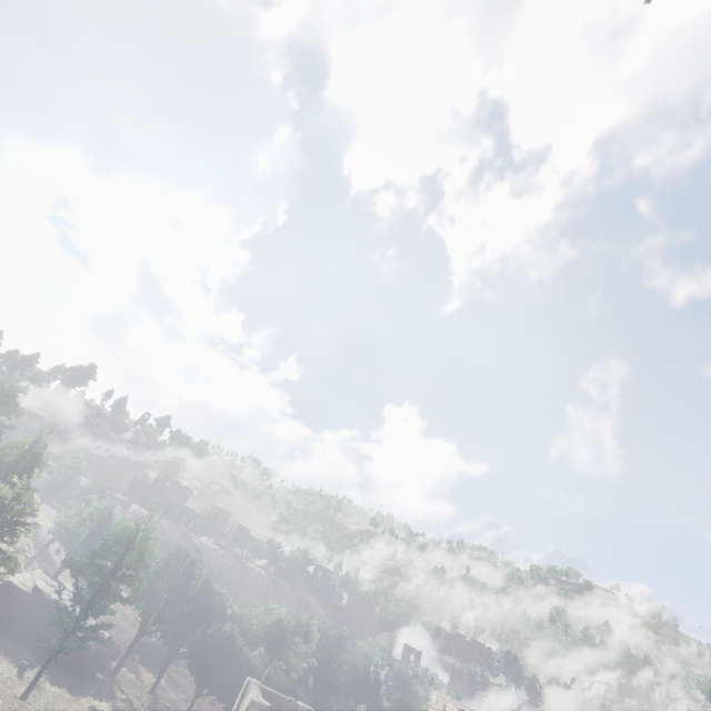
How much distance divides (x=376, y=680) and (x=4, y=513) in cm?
5753

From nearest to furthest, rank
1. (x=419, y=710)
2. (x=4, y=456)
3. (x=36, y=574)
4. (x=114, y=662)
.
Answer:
(x=4, y=456) → (x=36, y=574) → (x=114, y=662) → (x=419, y=710)

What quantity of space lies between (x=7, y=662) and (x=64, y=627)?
552 cm

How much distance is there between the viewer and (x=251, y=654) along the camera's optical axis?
1410 inches

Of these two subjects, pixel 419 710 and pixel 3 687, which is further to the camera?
pixel 419 710

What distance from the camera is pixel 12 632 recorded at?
2722cm

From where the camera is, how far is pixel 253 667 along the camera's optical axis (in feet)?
116

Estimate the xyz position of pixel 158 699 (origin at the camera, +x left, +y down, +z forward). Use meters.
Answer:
(20.33, 35.45, 36.66)

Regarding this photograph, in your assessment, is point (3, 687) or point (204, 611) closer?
point (3, 687)

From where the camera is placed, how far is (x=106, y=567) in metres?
25.3

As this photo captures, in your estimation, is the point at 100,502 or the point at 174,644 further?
the point at 100,502

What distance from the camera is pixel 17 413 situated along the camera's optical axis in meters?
37.2

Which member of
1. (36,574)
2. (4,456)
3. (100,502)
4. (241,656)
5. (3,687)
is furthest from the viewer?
(100,502)

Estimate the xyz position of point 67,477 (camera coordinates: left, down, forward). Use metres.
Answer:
(52.00, 21.94, 64.12)

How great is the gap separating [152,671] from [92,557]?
31.5 meters

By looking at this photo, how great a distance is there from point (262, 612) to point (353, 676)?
75.2ft

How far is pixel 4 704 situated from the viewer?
20.7m

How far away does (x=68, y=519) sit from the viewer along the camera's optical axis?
4316cm

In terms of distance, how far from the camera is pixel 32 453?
28.3 m

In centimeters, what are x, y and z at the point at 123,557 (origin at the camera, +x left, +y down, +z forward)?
(1634, 1422, 2508)

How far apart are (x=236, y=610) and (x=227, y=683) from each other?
705 centimetres

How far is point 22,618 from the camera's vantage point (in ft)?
92.5

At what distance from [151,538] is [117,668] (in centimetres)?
1874
